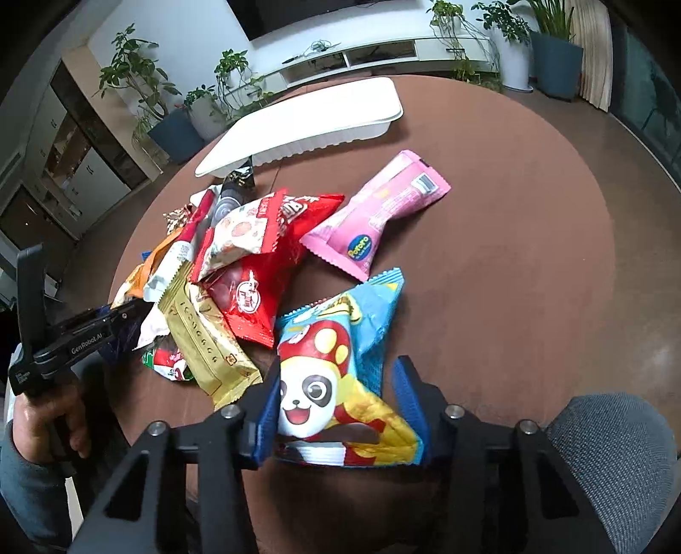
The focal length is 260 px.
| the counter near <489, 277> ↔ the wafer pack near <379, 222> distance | 8 centimetres |
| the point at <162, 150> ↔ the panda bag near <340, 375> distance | 318 centimetres |
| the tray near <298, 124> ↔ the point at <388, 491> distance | 41 centimetres |
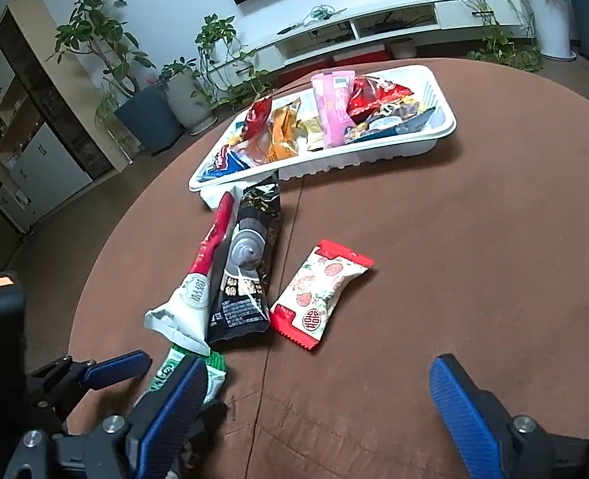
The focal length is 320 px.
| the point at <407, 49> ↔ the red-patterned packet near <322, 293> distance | 213 centimetres |
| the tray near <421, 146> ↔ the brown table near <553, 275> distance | 16 centimetres |
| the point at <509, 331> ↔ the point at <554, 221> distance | 9 centimetres |
